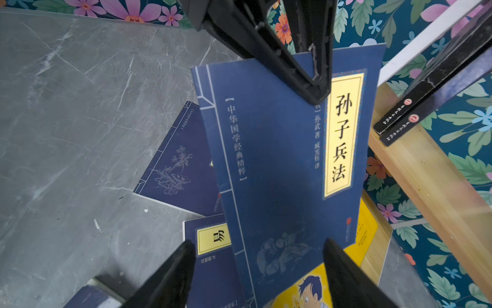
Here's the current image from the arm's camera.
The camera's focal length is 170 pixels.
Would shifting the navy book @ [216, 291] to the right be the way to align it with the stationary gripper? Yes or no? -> yes
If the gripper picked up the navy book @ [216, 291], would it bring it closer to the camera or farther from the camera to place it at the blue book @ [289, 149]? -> closer
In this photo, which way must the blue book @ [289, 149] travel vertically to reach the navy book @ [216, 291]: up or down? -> down
